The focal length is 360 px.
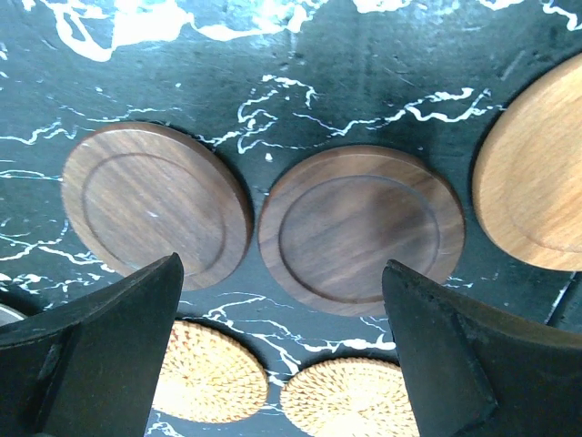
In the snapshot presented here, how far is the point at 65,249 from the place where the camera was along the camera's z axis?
192mm

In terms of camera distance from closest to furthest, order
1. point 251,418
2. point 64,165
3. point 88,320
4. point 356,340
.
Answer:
point 88,320 → point 64,165 → point 356,340 → point 251,418

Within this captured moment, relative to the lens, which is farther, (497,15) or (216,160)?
(216,160)

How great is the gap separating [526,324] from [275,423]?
0.229m

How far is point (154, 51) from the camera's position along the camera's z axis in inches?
5.11

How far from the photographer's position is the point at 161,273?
12.6cm

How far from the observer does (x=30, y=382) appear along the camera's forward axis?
0.204 feet

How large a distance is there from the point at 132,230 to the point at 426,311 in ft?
0.438

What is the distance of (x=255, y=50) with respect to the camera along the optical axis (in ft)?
0.411

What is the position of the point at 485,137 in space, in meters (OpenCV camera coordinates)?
(0.074, -0.031, 0.131)

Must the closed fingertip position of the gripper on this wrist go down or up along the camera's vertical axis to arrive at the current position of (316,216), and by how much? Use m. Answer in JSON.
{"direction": "up", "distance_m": 0.021}

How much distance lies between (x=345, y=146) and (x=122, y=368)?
0.106 metres

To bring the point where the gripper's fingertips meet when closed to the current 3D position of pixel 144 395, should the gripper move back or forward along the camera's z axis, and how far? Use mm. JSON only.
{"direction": "back", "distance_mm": 38}

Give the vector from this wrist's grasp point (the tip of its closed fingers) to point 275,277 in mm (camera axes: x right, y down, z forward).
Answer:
(-3, 8, 24)

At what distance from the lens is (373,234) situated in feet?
0.502

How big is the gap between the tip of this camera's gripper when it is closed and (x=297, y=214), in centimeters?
2.3

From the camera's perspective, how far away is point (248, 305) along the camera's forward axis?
0.196 meters

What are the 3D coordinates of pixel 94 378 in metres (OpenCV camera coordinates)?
(-0.044, 0.037, 0.082)

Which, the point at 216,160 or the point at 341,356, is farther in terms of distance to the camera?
the point at 341,356

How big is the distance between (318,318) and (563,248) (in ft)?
0.381

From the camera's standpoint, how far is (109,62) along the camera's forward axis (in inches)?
5.27

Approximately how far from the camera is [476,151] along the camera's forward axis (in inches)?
5.29

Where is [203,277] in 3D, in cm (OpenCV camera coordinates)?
(-4.1, 2.8, 18.0)

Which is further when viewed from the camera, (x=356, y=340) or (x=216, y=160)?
(x=356, y=340)

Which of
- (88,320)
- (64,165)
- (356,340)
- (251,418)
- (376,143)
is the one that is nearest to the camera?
(88,320)

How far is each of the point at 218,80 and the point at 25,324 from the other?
99 millimetres

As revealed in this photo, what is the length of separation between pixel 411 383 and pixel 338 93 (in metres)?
0.102
